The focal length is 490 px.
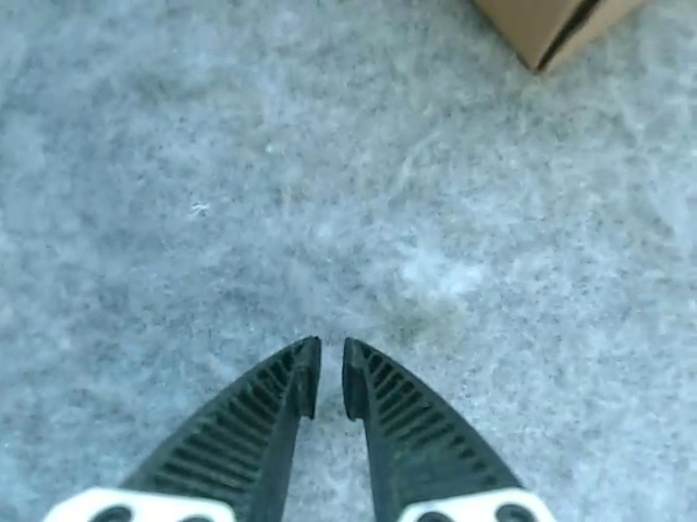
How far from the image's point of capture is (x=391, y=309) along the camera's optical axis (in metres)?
0.14

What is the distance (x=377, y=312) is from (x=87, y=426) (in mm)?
84

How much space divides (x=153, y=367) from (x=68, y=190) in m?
0.06

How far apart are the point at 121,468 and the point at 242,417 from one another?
6.0cm

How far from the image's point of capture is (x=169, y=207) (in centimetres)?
14.2

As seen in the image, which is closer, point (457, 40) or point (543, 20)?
point (543, 20)

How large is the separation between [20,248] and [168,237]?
1.66 inches

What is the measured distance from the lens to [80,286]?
0.454 ft

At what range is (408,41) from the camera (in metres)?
0.15

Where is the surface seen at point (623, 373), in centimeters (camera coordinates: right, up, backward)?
(7.1, -3.0, -13.3)

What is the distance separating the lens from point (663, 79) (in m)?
0.14

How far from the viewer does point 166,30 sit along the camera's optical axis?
0.15 meters

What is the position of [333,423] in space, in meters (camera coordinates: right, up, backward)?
(-0.007, -0.044, -0.132)

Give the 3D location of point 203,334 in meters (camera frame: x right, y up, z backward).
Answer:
(-0.044, -0.020, -0.136)

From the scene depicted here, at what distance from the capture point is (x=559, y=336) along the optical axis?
0.441ft

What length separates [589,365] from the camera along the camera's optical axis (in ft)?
0.44

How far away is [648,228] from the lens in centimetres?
13.8

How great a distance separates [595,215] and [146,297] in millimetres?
128

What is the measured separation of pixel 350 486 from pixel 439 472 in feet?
0.17
